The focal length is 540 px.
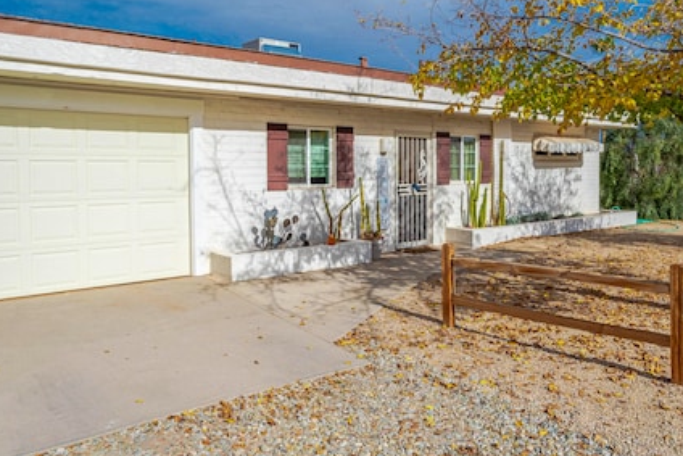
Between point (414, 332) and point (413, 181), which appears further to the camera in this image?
point (413, 181)

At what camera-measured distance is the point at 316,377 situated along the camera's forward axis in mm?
4144

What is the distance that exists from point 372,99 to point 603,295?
438cm

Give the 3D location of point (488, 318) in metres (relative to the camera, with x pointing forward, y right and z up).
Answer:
(5.74, 1.53, -0.92)

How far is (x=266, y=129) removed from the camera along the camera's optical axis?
26.2 feet

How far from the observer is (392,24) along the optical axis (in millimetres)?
6355

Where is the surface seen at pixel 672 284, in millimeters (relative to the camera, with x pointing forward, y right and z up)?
(4007, 2386, -396)

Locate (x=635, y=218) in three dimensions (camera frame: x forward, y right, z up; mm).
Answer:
(14158, 7575, 282)

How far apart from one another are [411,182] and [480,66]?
4161 millimetres

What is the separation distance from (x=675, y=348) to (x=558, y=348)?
0.97 m

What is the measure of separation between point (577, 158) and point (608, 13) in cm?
946

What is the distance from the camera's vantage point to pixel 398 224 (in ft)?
32.9

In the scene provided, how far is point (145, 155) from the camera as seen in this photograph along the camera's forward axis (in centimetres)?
694

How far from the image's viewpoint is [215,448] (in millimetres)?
3137

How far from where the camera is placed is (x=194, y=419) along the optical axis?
346 cm

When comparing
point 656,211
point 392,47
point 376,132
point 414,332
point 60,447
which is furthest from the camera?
point 656,211

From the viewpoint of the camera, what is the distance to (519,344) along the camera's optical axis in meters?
4.95

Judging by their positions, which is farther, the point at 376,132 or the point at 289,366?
the point at 376,132

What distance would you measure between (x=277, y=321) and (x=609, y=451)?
3204 millimetres

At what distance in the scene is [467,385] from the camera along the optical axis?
4053 millimetres

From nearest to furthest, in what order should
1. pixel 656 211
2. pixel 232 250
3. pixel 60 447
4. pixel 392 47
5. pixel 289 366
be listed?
pixel 60 447
pixel 289 366
pixel 392 47
pixel 232 250
pixel 656 211

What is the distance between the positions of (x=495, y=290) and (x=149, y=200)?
4.62 m
